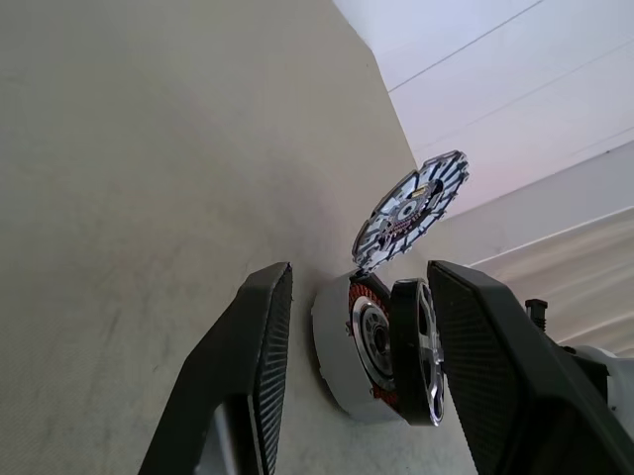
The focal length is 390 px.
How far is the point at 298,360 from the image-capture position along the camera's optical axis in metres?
0.20

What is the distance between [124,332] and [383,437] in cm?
18.6

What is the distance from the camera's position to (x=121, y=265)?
13.2cm

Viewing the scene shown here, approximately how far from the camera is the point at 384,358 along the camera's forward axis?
226 mm

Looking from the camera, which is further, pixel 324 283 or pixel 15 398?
pixel 324 283

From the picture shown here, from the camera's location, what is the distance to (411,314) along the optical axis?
0.23 metres

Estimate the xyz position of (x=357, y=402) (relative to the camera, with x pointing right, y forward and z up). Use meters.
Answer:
(0.022, 0.211, -0.088)

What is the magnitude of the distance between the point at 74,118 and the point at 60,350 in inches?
3.29

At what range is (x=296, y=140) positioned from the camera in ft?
0.97

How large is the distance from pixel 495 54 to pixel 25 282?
36.38 inches

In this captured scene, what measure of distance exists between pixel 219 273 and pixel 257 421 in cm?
11.5

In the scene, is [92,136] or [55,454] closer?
[55,454]

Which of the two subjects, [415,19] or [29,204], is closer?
[29,204]

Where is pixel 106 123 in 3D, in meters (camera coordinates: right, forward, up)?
(-0.081, 0.151, 0.046)

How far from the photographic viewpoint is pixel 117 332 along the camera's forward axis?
122 mm

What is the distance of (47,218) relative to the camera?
11.8cm

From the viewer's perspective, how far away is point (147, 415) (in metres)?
0.12
